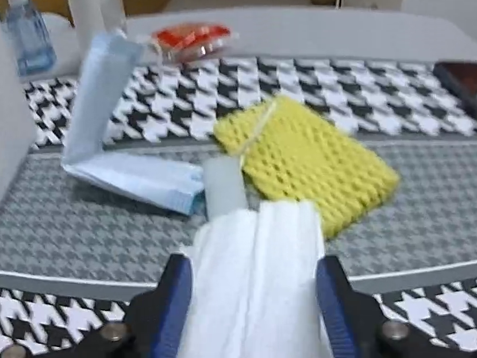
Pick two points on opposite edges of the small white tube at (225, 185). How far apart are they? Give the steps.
True size ≈ 2.2 cm
Edge pixels: (205, 189), (244, 182)
Size in pixels = √((244 − 205)² + (189 − 182)²) = 40 px
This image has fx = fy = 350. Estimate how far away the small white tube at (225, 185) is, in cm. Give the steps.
Depth = focal length × true size / size in pixels = 350 × 2.2 / 40 = 19.3 cm
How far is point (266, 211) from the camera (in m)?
0.16
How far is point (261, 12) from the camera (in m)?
0.43
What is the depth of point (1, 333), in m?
0.14
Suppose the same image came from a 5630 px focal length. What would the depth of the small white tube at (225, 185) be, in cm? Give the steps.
Depth = focal length × true size / size in pixels = 5630 × 2.2 / 40 = 309.7 cm
